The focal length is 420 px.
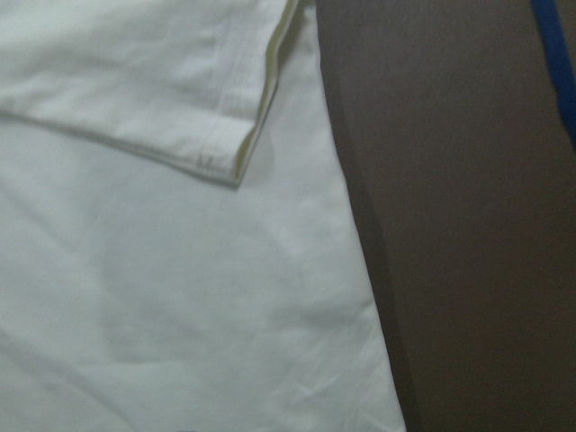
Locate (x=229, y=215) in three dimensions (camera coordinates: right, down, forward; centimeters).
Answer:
(-2.8, 0.0, 19.8)

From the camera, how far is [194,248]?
0.654ft

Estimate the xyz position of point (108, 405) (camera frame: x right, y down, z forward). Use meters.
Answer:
(-0.086, 0.091, 0.197)

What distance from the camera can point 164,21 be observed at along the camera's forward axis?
20.8 centimetres

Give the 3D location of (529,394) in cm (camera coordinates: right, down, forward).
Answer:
(10.3, 7.7, 17.7)

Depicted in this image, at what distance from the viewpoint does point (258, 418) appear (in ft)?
0.625

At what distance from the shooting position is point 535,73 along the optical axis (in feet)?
0.598

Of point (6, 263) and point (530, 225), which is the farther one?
point (6, 263)

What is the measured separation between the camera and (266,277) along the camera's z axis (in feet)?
0.634

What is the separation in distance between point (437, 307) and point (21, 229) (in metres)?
0.207

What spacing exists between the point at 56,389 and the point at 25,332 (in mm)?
32

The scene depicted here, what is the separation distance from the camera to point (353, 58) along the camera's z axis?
19.5 centimetres

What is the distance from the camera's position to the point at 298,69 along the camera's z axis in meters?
0.197

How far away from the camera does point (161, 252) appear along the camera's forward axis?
0.202 meters

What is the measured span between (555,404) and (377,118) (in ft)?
0.476

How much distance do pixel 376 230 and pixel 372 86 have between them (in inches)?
2.62

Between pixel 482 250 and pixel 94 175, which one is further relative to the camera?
pixel 94 175

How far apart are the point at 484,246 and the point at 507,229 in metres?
0.012

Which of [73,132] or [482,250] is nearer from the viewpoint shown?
[482,250]

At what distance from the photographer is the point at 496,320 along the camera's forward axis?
0.592 ft

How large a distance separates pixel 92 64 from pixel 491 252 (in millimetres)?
212
